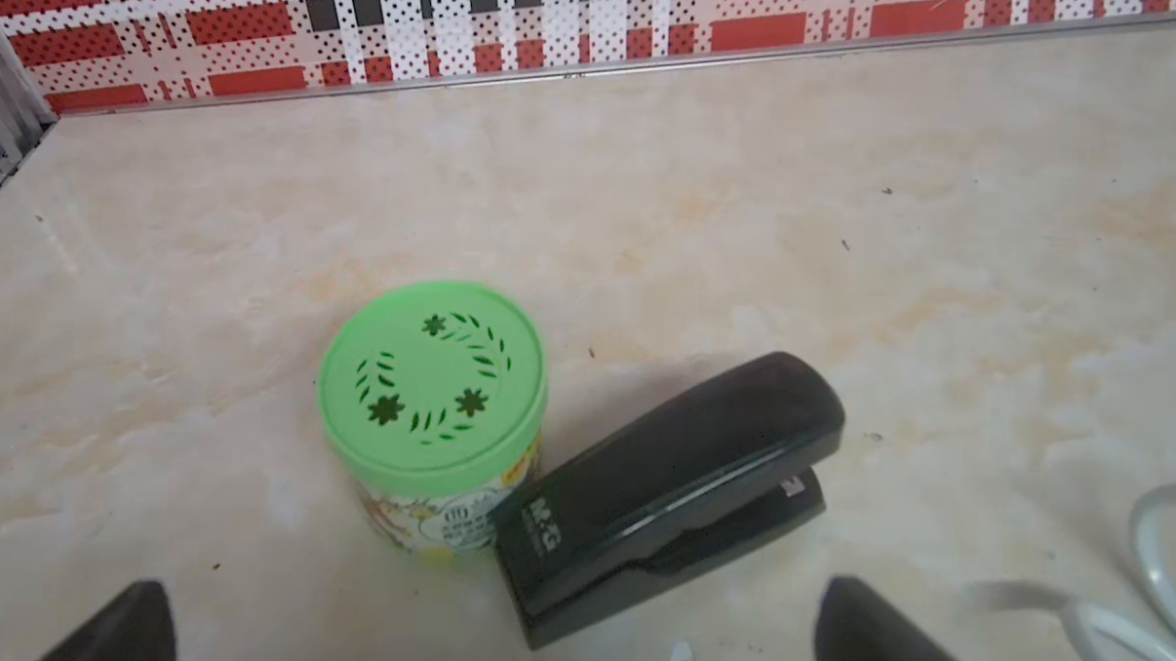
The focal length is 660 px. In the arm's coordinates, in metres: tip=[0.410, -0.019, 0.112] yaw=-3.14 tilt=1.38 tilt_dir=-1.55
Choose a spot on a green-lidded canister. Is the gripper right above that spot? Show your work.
Green-lidded canister: pixel (431, 389)
Spot straight below the gripper: below the picture
Offset right in the picture ≈ -0.021 m
Offset up in the picture ≈ 0.085 m
Picture right, in the arm's axes = (cos(yaw), sin(yaw)) = (cos(-3.14), sin(-3.14)) = (-1.000, -0.002)
Picture up, in the arm's axes = (-sin(yaw), cos(yaw)) = (0.002, -1.000)
Move = offset right * picture right + offset up * picture up = -0.021 * (-1.000, -0.002) + 0.085 * (0.002, -1.000) = (0.021, -0.085) m
Goal = tip + move = (0.410, -0.019) + (0.021, -0.085) = (0.431, -0.104) m
Length of the move = sqrt(0.021^2 + (-0.085)^2) = 0.088 m
Lined up (within 0.02 m)? 0.088 >= 0.02, so no
